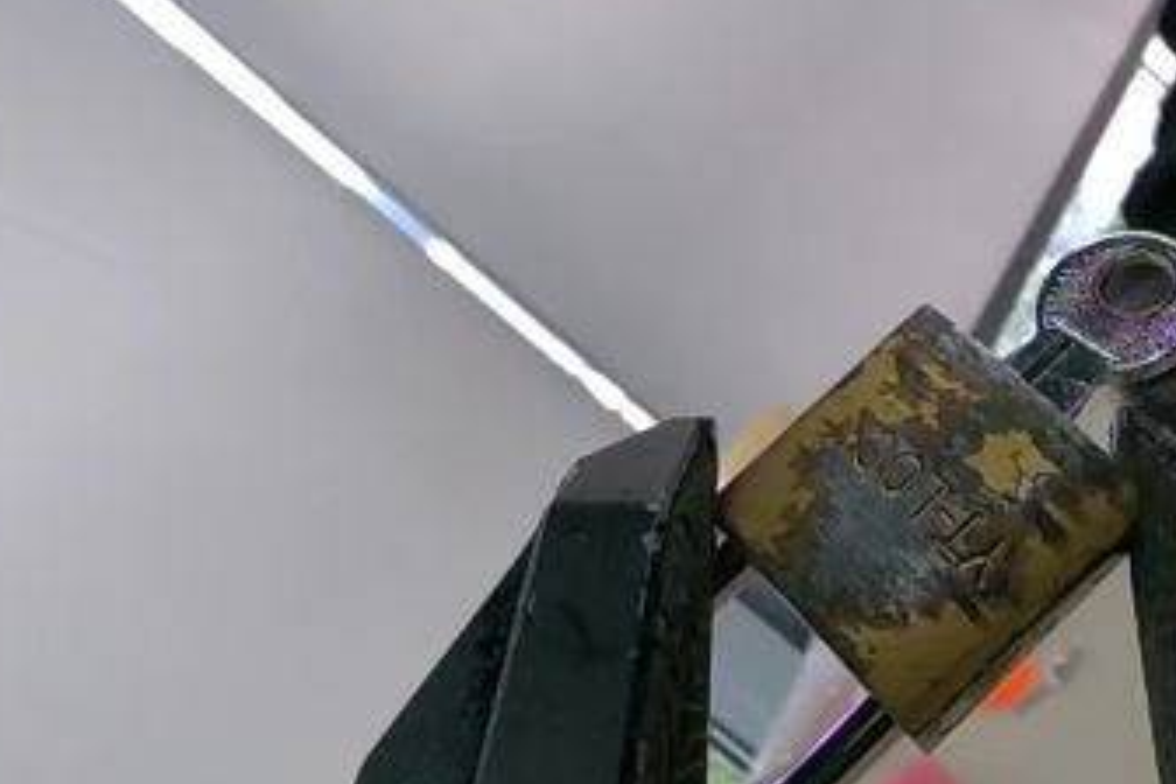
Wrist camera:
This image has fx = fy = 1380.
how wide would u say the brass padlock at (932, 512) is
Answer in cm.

Approximately 2.4 cm.

